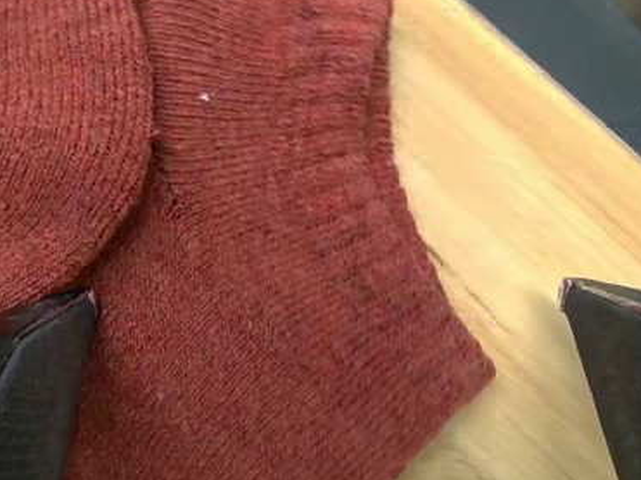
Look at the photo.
camera to the outermost rust red sock seen at (242, 290) distance pls
[1] 0.050m [2] 0.103m
[2]
Pixel (399, 380) closer than 0.06m to the lens?
[1] Yes [2] No
[2]
Can you tell how far pixel (249, 173) is from the camera?
[1] 0.178m [2] 0.109m
[2]
Find the distance between pixel (610, 366) and the outermost rust red sock seen at (242, 290).
[1] 0.112m [2] 0.025m [3] 0.053m [4] 0.012m
[3]
From the camera, how far is pixel (615, 337)?
[1] 0.061m [2] 0.040m [3] 0.027m [4] 0.093m
[4]
What's the z-distance of pixel (610, 366) from the camera?
[1] 0.204m [2] 0.093m
[2]
Camera-to-pixel (301, 118) range?
[1] 0.063m [2] 0.034m [3] 0.019m [4] 0.115m
[4]
Please report the distance between the lens and pixel (336, 303).
[1] 0.106m [2] 0.061m
[1]
